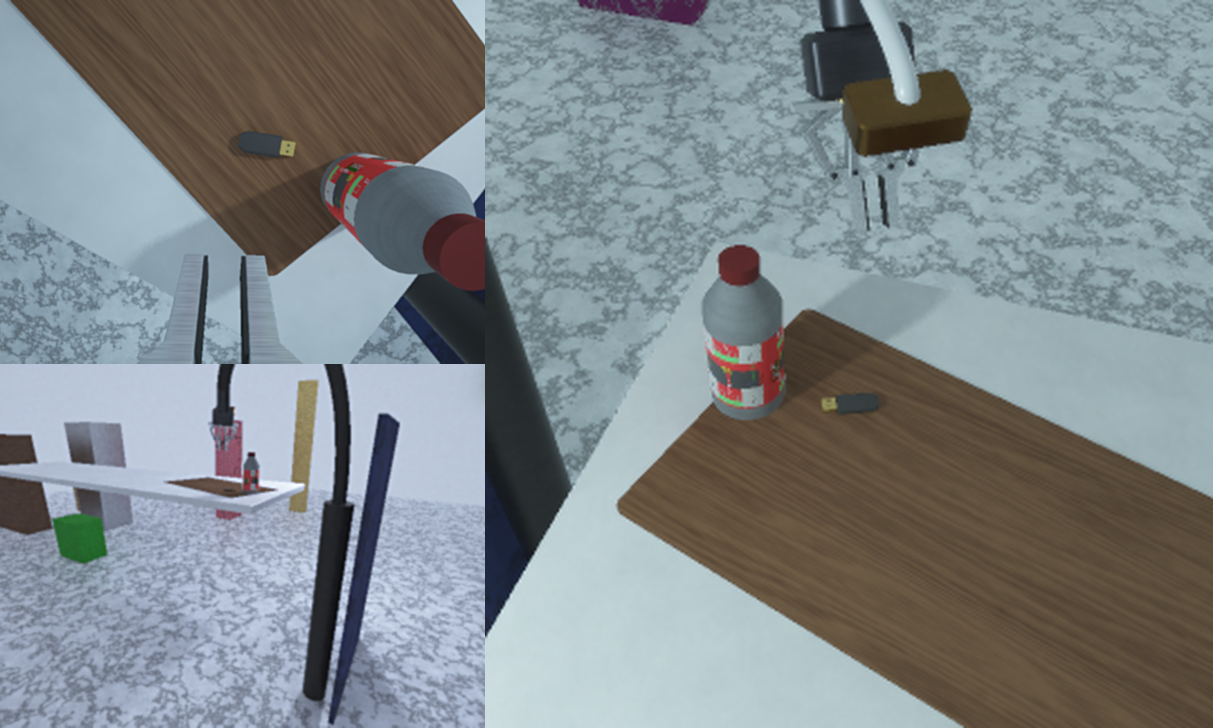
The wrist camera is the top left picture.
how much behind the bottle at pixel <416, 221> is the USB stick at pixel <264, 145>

0.112 metres.

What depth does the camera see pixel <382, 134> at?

It's 0.268 metres away.

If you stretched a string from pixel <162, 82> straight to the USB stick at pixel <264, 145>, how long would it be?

Best guess: 0.100 metres.

